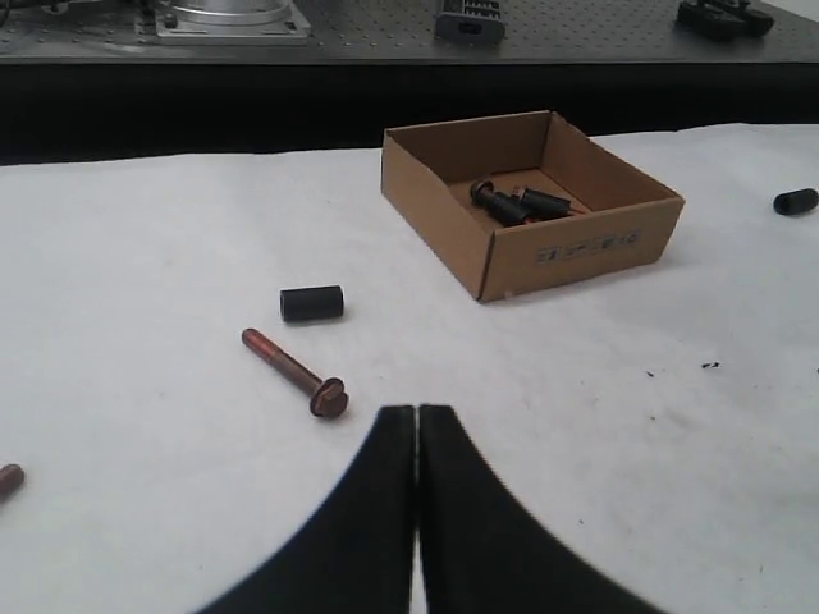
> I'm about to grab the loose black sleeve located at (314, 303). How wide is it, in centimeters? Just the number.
1.8
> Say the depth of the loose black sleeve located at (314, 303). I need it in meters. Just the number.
0.343
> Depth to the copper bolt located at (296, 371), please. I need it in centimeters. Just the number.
30.3
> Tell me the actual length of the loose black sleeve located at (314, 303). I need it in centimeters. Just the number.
3.4
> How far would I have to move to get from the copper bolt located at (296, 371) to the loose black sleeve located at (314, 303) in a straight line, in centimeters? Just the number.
5.1
